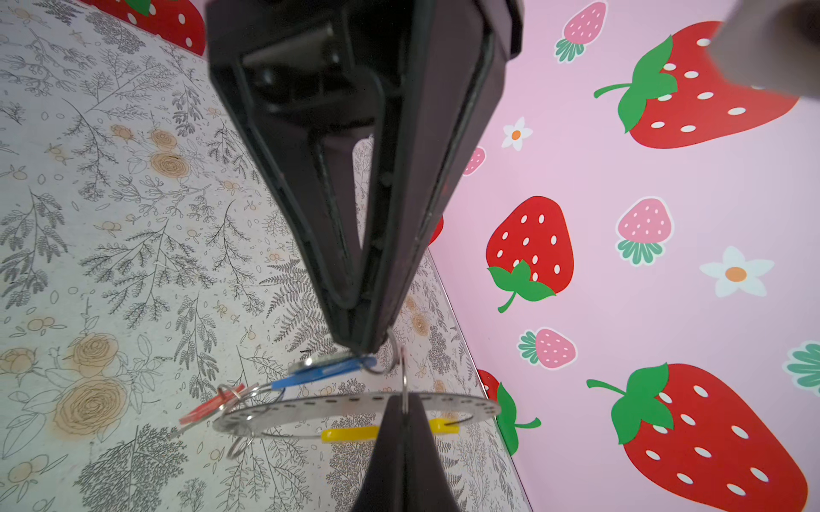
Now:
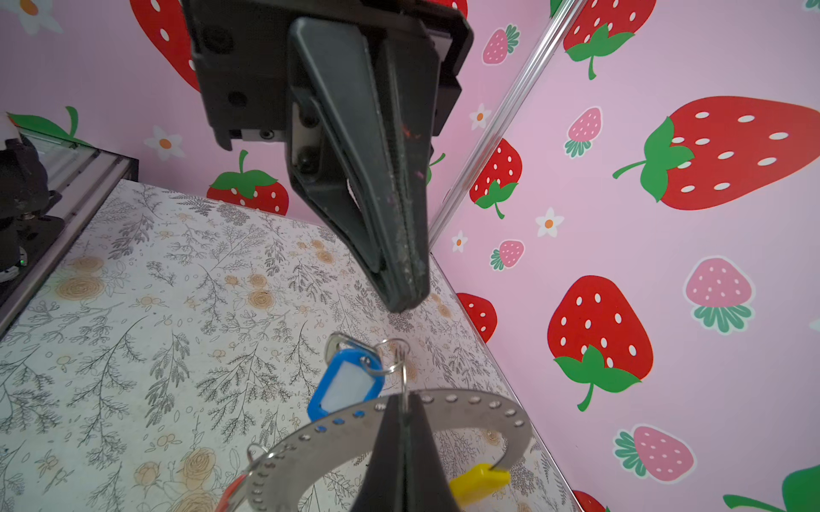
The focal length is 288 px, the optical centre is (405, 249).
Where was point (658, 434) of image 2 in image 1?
[555, 336]
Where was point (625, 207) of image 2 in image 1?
[594, 131]
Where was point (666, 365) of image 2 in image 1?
[580, 284]
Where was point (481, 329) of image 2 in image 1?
hidden
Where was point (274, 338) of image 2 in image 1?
[190, 216]
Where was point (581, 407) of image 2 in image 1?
[500, 310]
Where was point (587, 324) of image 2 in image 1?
[525, 241]
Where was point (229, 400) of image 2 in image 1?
[132, 282]
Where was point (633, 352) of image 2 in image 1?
[557, 270]
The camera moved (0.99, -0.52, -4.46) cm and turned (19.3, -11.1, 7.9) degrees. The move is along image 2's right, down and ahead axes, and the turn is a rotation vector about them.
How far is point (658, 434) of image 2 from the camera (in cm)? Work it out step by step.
Match in image 1: (555, 336)
Lens distortion: small, but non-square pixels can throw off triangulation
Depth ≈ 42.9 cm
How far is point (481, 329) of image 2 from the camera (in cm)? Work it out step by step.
Match in image 1: hidden, so can't triangulate
Depth ≈ 72.7 cm
